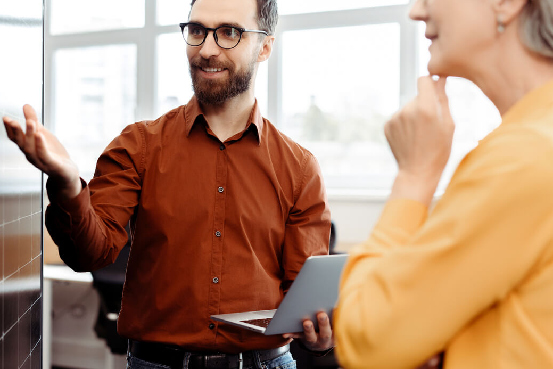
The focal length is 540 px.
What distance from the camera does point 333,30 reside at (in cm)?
403

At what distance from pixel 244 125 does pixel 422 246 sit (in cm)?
94

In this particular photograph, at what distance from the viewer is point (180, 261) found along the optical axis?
132cm

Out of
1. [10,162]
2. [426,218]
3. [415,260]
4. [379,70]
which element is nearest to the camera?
[415,260]

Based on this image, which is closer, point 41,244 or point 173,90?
point 41,244

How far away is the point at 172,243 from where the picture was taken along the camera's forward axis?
132cm

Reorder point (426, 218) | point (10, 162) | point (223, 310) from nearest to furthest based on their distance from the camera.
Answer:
point (426, 218), point (10, 162), point (223, 310)

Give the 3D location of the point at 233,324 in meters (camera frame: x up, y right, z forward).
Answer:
(-0.29, -0.09, 1.12)

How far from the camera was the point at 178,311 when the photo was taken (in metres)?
1.30

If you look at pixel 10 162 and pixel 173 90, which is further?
pixel 173 90

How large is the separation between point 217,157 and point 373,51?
9.29 ft

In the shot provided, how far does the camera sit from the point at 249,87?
1479mm

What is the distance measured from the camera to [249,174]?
4.65 ft

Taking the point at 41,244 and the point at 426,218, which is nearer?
the point at 426,218

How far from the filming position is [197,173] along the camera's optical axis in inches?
54.5

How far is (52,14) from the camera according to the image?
15.6 ft

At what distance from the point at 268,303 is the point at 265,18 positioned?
780mm

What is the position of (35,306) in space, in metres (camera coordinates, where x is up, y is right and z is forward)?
(-0.24, -0.47, 1.05)

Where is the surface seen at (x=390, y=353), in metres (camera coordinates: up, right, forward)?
(-0.19, 0.13, 0.61)

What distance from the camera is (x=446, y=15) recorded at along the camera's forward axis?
700 millimetres

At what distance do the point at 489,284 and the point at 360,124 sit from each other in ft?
11.5

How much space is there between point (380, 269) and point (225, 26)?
3.20ft

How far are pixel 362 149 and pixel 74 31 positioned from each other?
8.91 feet
